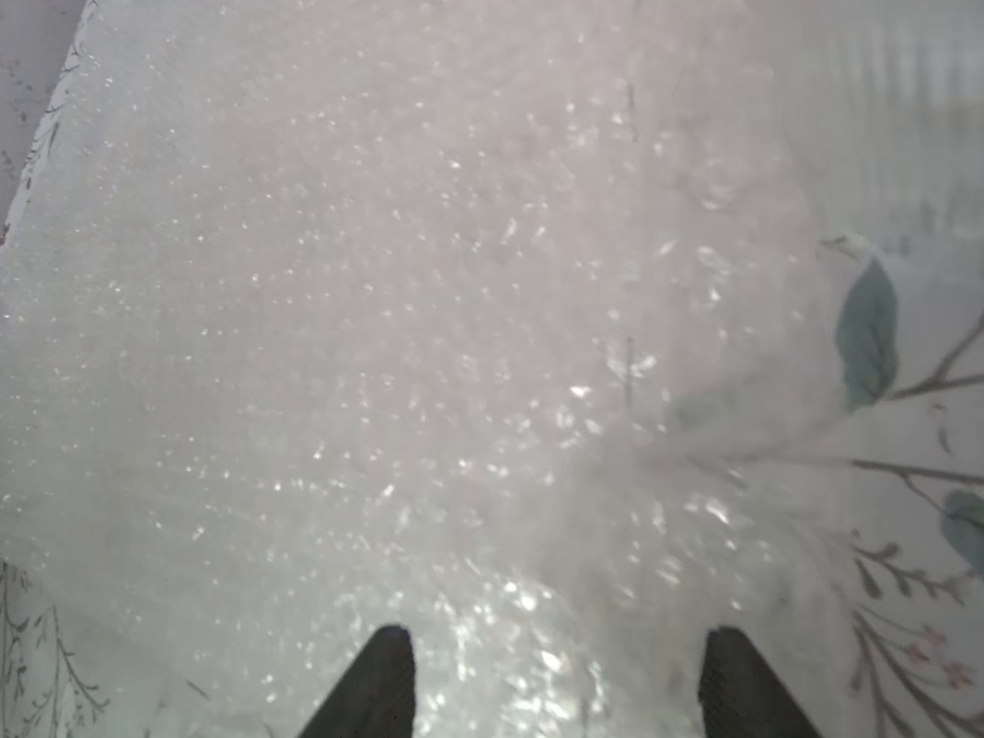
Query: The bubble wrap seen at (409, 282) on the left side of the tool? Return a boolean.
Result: True
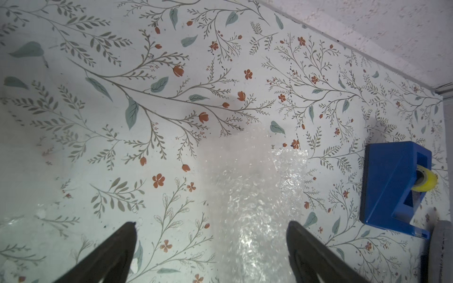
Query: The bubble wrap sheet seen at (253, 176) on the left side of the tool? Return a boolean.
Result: False
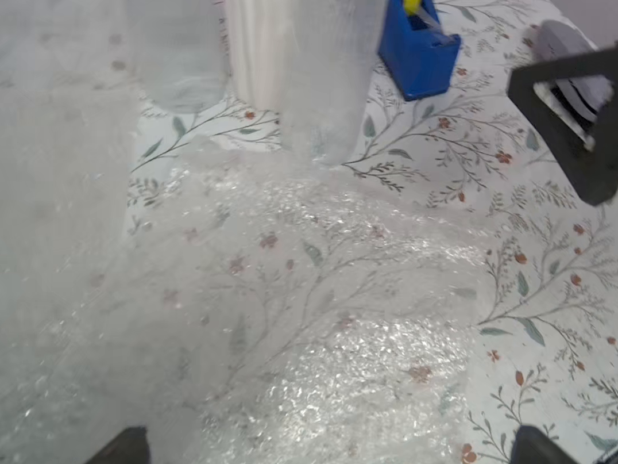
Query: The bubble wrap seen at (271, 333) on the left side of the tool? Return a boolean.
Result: True
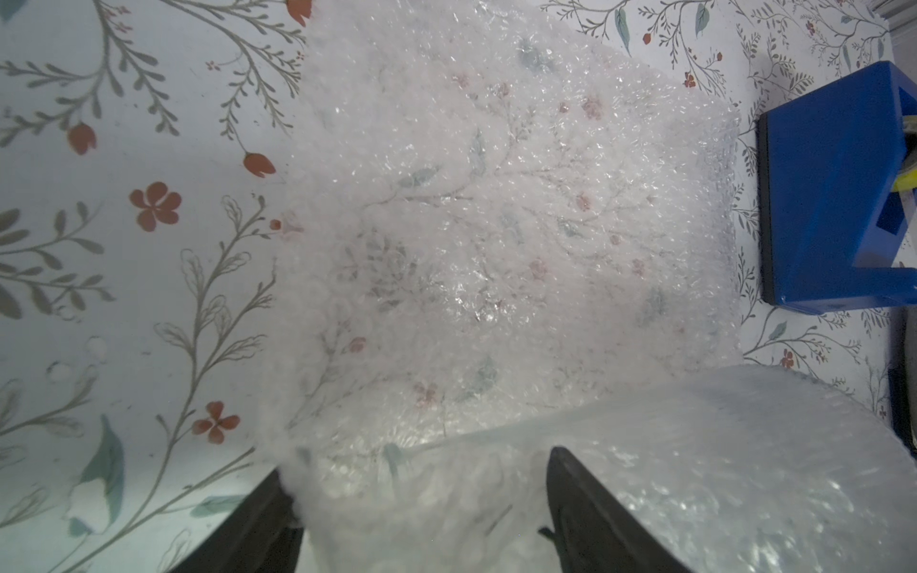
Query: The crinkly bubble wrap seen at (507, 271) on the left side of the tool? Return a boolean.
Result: False
